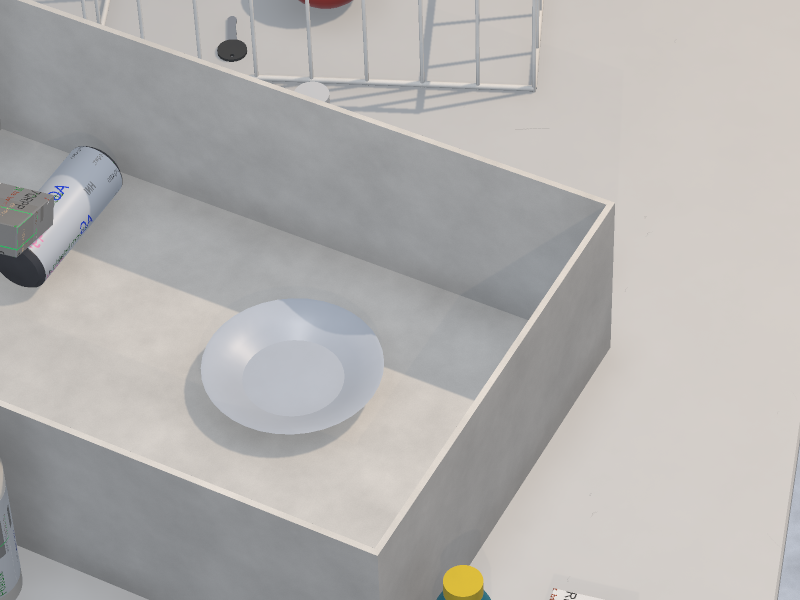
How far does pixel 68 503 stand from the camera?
2.499 meters

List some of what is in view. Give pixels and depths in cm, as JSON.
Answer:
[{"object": "key", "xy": [232, 44], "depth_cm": 297.0}, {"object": "plate", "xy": [292, 366], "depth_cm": 269.2}]

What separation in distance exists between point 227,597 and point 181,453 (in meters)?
0.192

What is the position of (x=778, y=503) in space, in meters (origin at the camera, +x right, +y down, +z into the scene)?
(0.300, 0.161, 2.588)

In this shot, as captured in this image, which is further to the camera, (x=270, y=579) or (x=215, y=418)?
(x=215, y=418)

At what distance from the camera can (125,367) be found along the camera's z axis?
8.863 ft

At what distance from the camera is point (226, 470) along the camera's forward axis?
103.24 inches

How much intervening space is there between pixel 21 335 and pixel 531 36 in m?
0.567

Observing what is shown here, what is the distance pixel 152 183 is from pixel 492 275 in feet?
1.097

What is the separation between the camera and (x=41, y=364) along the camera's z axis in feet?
8.879

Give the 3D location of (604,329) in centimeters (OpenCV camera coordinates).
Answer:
(16.8, 2.4, 267.4)

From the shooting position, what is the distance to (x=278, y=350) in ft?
8.874

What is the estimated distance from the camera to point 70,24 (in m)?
2.755

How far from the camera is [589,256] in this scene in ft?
8.429

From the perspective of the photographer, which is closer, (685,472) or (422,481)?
(422,481)

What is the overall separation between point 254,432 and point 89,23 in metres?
0.381

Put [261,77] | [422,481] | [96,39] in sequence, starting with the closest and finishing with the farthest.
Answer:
1. [422,481]
2. [96,39]
3. [261,77]

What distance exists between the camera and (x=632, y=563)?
2550mm
